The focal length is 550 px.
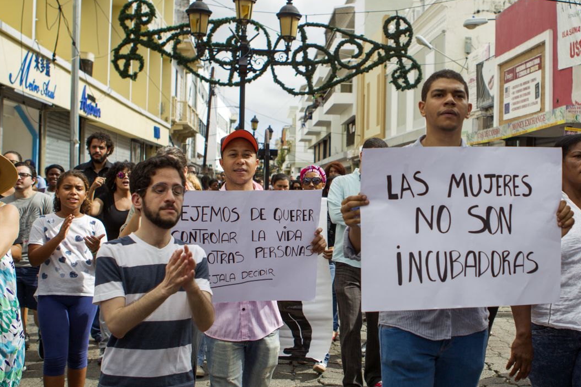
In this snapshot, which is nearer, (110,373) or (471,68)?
(110,373)

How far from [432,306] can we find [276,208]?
1.20 meters

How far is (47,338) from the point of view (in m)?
3.89

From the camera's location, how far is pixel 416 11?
89.2 ft

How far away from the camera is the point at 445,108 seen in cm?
252

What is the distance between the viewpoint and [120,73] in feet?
32.0

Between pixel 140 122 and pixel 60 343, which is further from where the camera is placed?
pixel 140 122

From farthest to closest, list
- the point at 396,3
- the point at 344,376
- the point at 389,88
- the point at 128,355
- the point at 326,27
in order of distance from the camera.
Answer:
1. the point at 396,3
2. the point at 389,88
3. the point at 326,27
4. the point at 344,376
5. the point at 128,355

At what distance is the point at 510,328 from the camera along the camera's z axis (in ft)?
23.2

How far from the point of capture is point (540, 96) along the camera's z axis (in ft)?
46.4

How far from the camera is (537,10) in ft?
47.0

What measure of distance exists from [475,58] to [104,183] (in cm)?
1702

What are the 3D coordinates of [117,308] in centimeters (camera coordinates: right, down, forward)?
(-70, 47, 224)

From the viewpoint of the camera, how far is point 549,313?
9.32ft

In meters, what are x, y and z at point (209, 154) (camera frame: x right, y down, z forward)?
(-8.66, -4.17, 58.98)

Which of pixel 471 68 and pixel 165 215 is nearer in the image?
pixel 165 215

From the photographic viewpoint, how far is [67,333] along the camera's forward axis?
3984 mm

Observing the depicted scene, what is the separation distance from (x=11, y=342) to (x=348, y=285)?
2.65m

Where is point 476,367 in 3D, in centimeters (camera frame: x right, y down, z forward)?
(83, 77, 246)

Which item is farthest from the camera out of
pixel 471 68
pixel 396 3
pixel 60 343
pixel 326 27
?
pixel 396 3

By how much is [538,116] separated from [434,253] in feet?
35.9

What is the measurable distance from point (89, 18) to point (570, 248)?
17134mm

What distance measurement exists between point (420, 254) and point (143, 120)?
69.1ft
